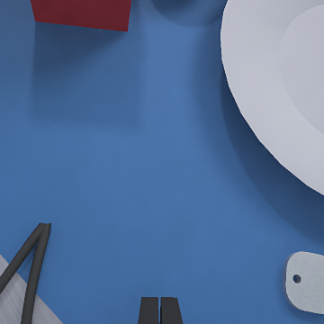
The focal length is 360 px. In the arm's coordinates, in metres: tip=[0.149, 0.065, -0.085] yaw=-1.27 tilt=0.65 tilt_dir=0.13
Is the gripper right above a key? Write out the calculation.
Key: at (321, 284)
Going straight down, the gripper lands at: (154, 314)
Gap right in the picture: about 0.078 m
Gap up in the picture: about 0.013 m
Picture right, in the arm's axes = (cos(yaw), sin(yaw)) = (cos(-1.27), sin(-1.27)) = (0.296, -0.955)
Picture up, in the arm's axes = (-sin(yaw), cos(yaw)) = (0.955, 0.296)
Move = gap right * picture right + gap up * picture up = 0.078 * (0.296, -0.955) + 0.013 * (0.955, 0.296) = (0.036, -0.071) m
New position = tip + move = (0.149, 0.065) + (0.036, -0.071) = (0.185, -0.006) m
Distance to move = sqrt(0.036^2 + (-0.071)^2) = 0.080 m
Lined up (within 0.02 m)? 0.080 >= 0.02, so no
